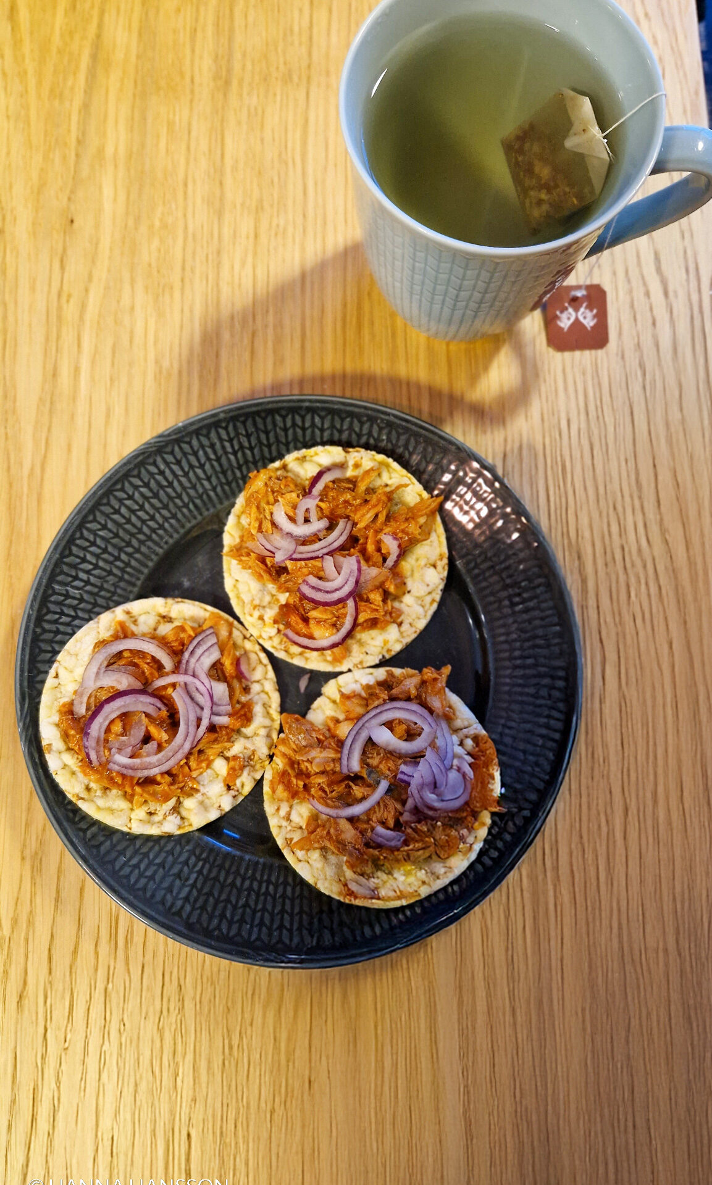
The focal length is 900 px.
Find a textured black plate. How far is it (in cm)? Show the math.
Location: (465, 633)
Opposite edges: (276, 964), (338, 400)
Size in the image = sqrt((338 - 276)**2 + (964 - 400)**2) = 567 px
True size ~ 21.1 cm
Distance = focal length * true size / size in the image = 900 * 21.1 / 567 = 33.5 cm
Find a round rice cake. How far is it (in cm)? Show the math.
Location: (217, 770)
Opposite edges: (68, 645), (243, 797)
Size in the image = sqrt((243 - 68)**2 + (797 - 645)**2) = 232 px
True size ~ 8.6 cm
Distance = focal length * true size / size in the image = 900 * 8.6 / 232 = 33.4 cm
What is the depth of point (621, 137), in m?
0.270
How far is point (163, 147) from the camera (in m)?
0.368
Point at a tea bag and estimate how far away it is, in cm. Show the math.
Location: (557, 159)
Opposite edges: (540, 229), (573, 91)
Size in the image = sqrt((573 - 540)**2 + (229 - 91)**2) = 142 px
True size ~ 4.3 cm
Distance = focal length * true size / size in the image = 900 * 4.3 / 142 = 27.3 cm
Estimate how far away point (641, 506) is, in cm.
35.5
